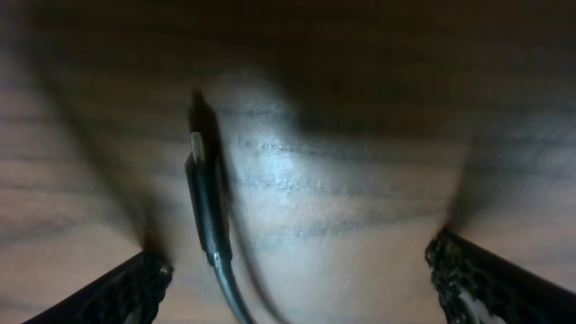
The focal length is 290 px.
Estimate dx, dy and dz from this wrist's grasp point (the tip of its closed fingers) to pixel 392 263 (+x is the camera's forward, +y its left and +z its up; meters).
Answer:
(0.009, -0.038, -0.002)

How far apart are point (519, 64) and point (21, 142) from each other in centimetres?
11.6

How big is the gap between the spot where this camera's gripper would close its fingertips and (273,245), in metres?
0.008

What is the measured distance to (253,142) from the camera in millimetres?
72

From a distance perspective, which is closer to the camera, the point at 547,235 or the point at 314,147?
the point at 314,147

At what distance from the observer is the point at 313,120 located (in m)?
0.069

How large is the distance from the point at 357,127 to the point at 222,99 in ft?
0.106

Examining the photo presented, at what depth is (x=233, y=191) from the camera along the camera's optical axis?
0.266ft

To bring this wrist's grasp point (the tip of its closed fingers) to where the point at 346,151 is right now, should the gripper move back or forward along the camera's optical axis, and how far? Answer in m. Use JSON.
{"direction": "back", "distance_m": 0.021}

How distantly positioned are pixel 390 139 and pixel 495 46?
2.8cm

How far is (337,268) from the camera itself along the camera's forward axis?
0.105 metres

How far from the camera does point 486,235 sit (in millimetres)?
96

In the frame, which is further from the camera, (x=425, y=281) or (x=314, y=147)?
(x=425, y=281)

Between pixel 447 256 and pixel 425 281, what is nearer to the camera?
pixel 447 256

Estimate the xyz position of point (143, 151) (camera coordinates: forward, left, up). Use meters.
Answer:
(0.073, 0.035, 0.002)

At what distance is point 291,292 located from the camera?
0.113m

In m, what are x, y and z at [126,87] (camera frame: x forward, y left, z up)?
(0.063, 0.034, 0.016)

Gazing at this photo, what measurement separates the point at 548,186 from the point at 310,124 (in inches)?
2.87

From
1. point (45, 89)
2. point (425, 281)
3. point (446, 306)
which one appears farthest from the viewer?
point (425, 281)

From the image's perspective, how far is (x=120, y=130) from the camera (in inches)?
2.72

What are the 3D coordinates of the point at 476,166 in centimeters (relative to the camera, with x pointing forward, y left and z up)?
(7.8, -5.2, -0.2)

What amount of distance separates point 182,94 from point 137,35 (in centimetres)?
1.4

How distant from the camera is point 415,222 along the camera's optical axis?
91 mm

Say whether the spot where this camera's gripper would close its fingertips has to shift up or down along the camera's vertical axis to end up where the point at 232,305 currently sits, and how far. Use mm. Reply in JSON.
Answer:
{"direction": "down", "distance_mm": 21}

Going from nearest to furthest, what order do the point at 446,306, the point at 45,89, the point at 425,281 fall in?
the point at 45,89
the point at 446,306
the point at 425,281

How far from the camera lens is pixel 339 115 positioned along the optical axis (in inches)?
2.68

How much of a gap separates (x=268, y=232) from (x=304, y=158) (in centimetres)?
3.0
